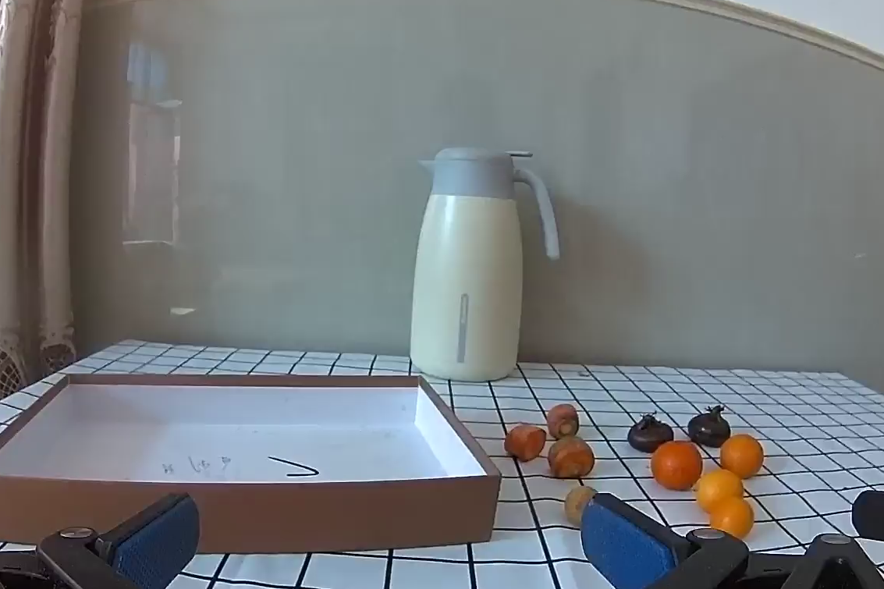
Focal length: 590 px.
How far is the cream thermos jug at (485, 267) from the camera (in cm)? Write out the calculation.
True span ≈ 26.7 cm
Edge pixels: (480, 380), (492, 151)
Span in the image = √((492 - 480)² + (380 - 151)²) = 229 px
Depth = focal length × true span / span in the image = 590 × 26.7 / 229 = 68.8 cm
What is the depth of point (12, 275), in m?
0.692
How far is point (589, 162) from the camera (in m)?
0.744
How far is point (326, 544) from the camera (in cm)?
32.8
